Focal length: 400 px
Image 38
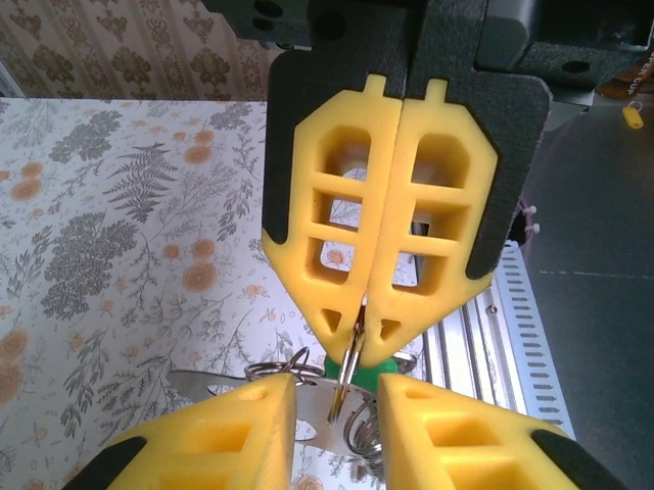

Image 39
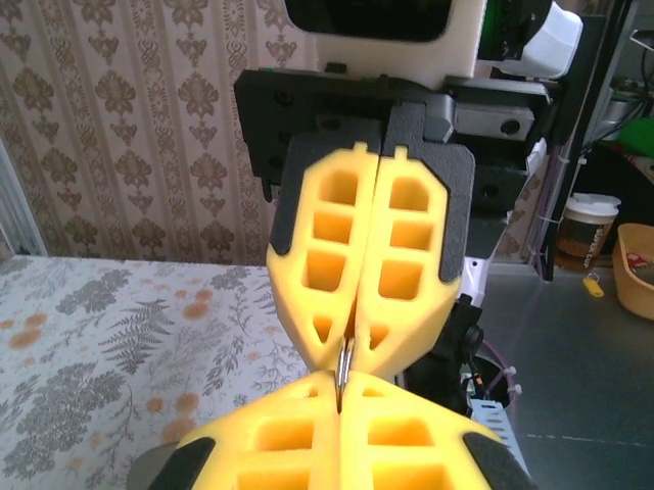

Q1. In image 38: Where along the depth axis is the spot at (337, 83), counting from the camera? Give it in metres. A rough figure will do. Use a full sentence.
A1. The camera is separated from the spot at (337, 83) by 0.08 meters.

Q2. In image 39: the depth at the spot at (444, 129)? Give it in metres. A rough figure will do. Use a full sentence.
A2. As far as I can tell, the spot at (444, 129) is 0.11 meters from the camera.

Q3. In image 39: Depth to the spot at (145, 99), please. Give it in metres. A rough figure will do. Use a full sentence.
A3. The distance from the camera to the spot at (145, 99) is 0.67 meters.

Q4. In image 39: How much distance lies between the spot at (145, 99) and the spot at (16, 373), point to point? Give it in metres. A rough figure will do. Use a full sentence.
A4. The real-world distance between the spot at (145, 99) and the spot at (16, 373) is approximately 0.45 meters.

